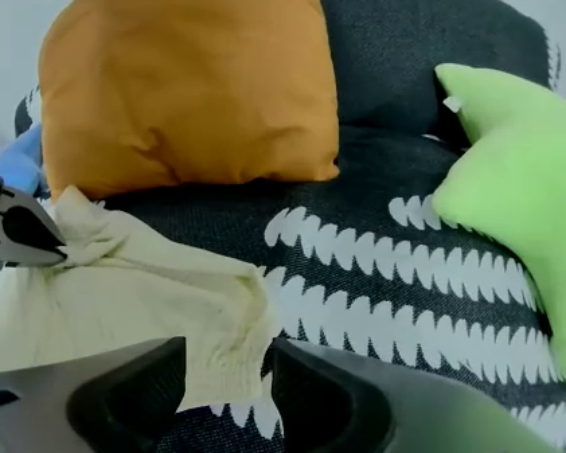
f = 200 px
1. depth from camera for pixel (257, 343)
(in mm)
Pixel (257, 343) lies at roughly 122 mm from the camera.
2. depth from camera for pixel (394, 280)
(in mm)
Pixel (394, 280) lies at roughly 160 mm from the camera.
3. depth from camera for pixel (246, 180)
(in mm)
Pixel (246, 180) lies at roughly 227 mm from the camera.
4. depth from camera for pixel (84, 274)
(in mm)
Pixel (84, 274) lies at roughly 143 mm from the camera.
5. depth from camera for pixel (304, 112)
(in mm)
Pixel (304, 112) lies at roughly 191 mm from the camera.
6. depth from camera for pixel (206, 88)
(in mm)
Pixel (206, 88) lies at roughly 166 mm from the camera.
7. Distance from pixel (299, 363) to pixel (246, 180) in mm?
Pixel (246, 180) and pixel (299, 363) sit about 194 mm from each other.
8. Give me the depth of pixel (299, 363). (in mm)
The estimated depth of pixel (299, 363) from the camera is 73 mm.
